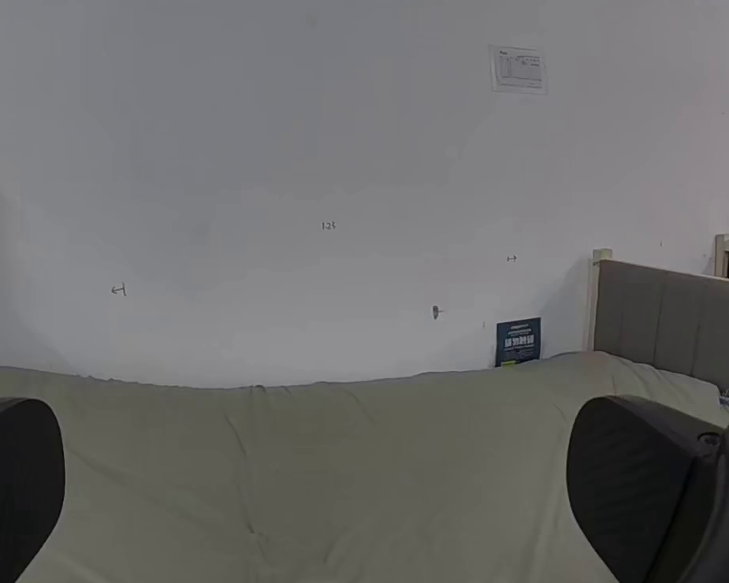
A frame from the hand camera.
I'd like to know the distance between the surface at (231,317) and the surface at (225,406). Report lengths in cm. They're about 29.2 centimeters apart.
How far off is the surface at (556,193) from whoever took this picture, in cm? Estimated at 145.8 centimeters.
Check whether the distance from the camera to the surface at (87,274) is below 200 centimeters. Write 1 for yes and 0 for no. 1
